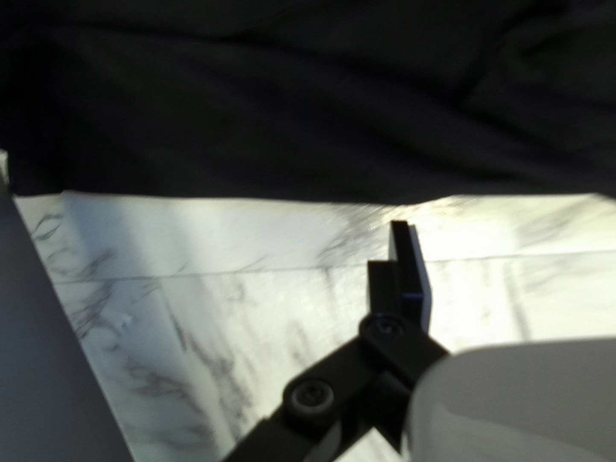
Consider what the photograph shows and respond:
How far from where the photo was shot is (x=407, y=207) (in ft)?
0.902

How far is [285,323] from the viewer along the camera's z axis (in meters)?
0.361

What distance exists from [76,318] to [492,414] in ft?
1.710

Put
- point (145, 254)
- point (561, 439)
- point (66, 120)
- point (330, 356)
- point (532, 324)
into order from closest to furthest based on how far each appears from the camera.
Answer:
1. point (561, 439)
2. point (330, 356)
3. point (532, 324)
4. point (66, 120)
5. point (145, 254)

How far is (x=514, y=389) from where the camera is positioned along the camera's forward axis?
0.066 meters

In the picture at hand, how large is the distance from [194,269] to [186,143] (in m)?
0.109

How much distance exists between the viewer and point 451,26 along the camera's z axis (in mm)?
226

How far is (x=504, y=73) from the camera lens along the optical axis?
0.219 metres

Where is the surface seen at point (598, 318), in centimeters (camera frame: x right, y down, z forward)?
(16.0, 4.8, 24.0)

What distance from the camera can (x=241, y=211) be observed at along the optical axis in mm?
343

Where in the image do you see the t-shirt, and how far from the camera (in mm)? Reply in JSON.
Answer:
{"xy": [324, 120], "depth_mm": 271}

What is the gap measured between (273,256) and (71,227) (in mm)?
224

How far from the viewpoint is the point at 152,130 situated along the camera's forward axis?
1.133 ft

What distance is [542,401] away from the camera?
0.210 ft

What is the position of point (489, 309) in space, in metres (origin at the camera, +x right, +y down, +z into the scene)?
(0.110, 0.048, 0.271)

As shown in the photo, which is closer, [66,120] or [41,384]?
[66,120]

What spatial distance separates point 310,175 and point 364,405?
21.1cm

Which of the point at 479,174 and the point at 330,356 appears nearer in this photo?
the point at 330,356
